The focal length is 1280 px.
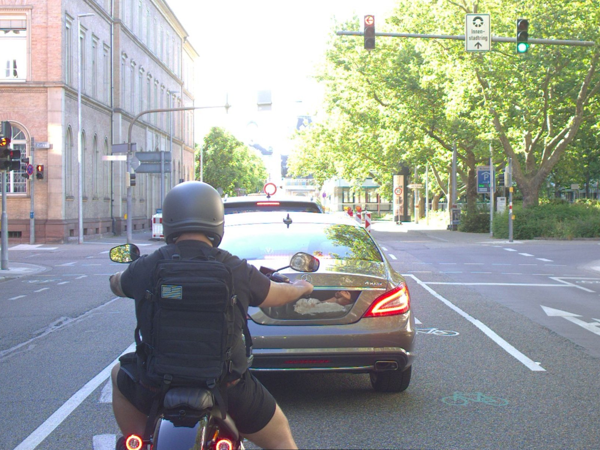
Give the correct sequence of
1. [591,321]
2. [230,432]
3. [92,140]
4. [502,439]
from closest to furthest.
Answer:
[230,432]
[502,439]
[591,321]
[92,140]

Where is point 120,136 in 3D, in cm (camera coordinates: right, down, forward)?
(-832, -407, 5968)

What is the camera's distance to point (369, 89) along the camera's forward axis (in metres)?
76.2

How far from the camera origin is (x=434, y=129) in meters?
75.6

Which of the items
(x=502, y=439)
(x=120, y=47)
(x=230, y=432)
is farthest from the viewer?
(x=120, y=47)

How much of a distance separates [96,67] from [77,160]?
21.3 ft

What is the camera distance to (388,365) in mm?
9163

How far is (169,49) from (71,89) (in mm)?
28699

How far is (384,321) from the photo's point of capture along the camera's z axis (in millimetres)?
9360

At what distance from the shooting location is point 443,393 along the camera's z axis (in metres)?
10.4

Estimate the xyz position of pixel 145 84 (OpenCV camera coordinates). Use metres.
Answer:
(-8.01, -7.21, 66.70)

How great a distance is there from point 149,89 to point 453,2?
68.3 ft

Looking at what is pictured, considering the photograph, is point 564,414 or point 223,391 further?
point 564,414

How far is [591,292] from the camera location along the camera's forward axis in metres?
23.0

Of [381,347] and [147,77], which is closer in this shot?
[381,347]

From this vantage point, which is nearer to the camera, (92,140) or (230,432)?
(230,432)

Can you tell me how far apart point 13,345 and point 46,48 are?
35638 millimetres

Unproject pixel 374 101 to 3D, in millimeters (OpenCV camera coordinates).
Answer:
(4442, -7362, 76833)

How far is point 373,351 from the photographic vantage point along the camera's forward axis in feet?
30.0

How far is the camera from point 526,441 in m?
8.30

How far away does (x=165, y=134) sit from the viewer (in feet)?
243

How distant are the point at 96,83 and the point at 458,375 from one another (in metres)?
44.2

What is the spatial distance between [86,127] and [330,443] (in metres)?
44.3
